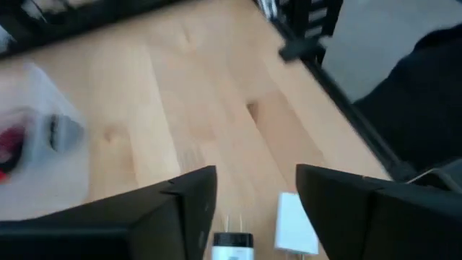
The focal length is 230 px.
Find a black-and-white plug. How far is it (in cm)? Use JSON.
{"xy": [233, 243], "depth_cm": 17.0}
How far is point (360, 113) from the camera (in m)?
0.243
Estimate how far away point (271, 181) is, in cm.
22.1
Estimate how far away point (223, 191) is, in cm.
22.1
